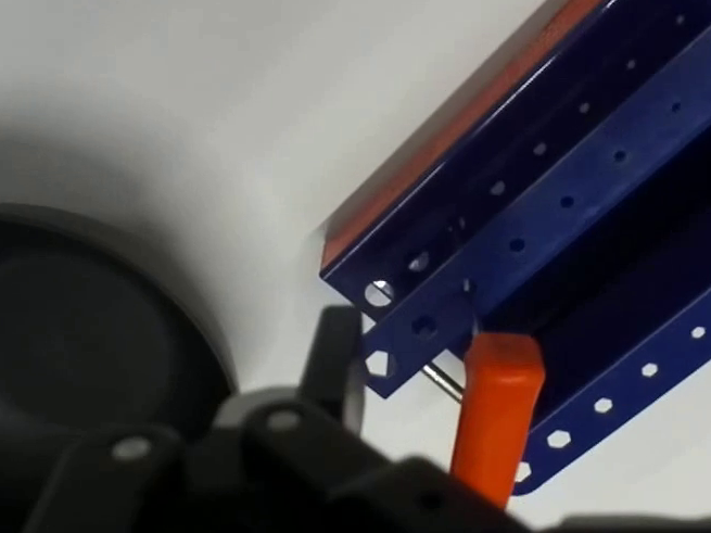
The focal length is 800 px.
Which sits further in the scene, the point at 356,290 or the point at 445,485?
the point at 356,290

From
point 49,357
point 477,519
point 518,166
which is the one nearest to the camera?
point 477,519

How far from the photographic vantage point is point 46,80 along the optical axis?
0.364 meters

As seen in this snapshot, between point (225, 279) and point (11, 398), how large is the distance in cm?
11.5

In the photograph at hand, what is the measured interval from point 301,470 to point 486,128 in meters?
0.216

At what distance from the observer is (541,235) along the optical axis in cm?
27.6

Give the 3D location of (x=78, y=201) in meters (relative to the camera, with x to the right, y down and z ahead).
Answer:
(-0.123, -0.029, 0.380)

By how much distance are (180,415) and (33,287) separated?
3.39 inches

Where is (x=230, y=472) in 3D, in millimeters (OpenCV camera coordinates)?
(-17, 28, 111)

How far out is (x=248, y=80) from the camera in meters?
0.356

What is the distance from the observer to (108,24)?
0.353 metres

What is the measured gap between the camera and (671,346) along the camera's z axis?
271 mm

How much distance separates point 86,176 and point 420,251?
0.530ft

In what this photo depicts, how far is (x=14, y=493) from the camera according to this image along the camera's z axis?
0.384m

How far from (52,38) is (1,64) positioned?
2.5 centimetres

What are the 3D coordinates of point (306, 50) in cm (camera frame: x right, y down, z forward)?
(-2.0, -9.1, 34.9)

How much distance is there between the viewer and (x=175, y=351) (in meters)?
0.378

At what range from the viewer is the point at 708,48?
0.250 metres

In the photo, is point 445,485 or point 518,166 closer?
point 445,485

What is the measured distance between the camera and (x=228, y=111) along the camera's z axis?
0.361m

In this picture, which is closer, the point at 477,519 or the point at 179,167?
the point at 477,519

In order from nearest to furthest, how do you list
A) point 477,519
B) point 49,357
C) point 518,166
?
point 477,519 → point 518,166 → point 49,357

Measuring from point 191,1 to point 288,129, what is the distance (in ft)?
0.209
